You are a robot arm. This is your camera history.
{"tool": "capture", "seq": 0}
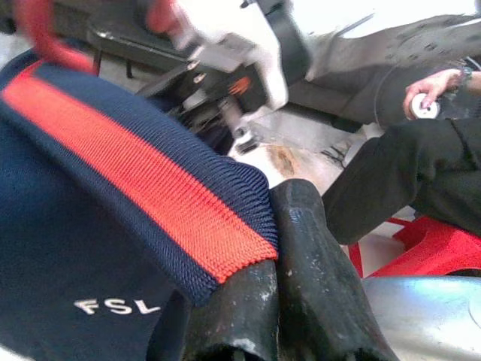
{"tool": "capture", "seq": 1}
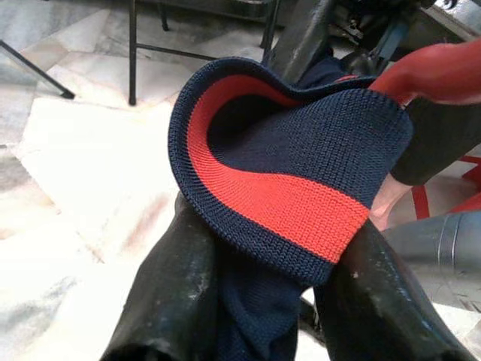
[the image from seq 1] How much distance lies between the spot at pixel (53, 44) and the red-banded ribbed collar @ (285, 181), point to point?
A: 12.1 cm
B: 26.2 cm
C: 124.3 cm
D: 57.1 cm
C: 124.3 cm

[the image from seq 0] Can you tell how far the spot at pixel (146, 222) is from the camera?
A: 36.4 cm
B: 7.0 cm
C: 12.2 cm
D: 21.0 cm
B: 7.0 cm

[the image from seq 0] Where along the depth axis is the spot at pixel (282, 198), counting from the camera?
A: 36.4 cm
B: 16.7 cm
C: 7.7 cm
C: 7.7 cm

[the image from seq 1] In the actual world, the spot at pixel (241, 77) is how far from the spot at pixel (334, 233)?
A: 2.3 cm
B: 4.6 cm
B: 4.6 cm

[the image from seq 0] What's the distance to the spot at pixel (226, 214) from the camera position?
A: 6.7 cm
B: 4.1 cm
A: 6.7 cm

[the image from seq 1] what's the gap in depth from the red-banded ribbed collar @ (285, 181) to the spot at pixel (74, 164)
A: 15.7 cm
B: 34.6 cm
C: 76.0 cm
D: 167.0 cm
C: 76.0 cm

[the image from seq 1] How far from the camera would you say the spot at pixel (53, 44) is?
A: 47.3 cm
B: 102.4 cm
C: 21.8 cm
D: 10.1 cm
B: 102.4 cm

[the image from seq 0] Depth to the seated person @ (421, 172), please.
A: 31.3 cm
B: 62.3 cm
B: 62.3 cm

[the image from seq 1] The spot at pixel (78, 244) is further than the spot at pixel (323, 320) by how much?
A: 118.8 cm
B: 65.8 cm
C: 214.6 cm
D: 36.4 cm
B: 65.8 cm

